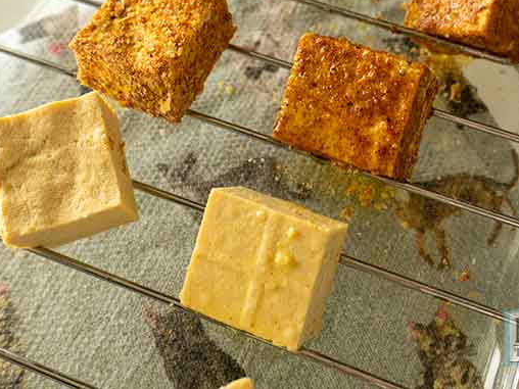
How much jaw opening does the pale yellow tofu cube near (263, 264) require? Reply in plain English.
I'd say 3.2 cm.
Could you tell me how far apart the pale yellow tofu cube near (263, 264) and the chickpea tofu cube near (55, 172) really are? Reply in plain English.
The distance is about 5.2 cm.
